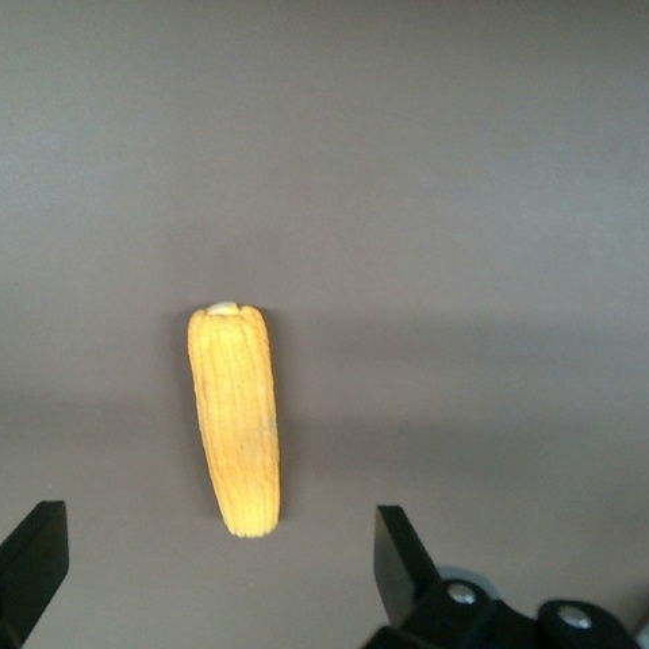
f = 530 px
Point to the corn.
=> x=234, y=418
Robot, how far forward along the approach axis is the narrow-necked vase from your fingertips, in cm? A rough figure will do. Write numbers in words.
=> No narrow-necked vase in this image.
